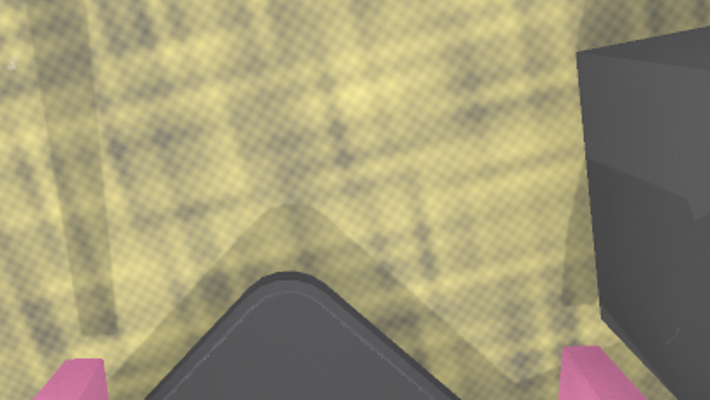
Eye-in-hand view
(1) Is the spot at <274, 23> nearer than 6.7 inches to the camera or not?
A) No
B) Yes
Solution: B) Yes
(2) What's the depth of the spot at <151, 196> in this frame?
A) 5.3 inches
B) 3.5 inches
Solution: A) 5.3 inches
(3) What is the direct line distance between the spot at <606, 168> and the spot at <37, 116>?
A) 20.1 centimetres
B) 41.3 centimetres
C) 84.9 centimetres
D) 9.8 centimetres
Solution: D) 9.8 centimetres
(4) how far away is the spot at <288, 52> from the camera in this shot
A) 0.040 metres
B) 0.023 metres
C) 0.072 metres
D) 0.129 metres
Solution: D) 0.129 metres
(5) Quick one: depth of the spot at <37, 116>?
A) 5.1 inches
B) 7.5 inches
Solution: A) 5.1 inches
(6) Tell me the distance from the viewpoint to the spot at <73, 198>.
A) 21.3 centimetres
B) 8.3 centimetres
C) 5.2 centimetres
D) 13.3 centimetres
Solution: D) 13.3 centimetres
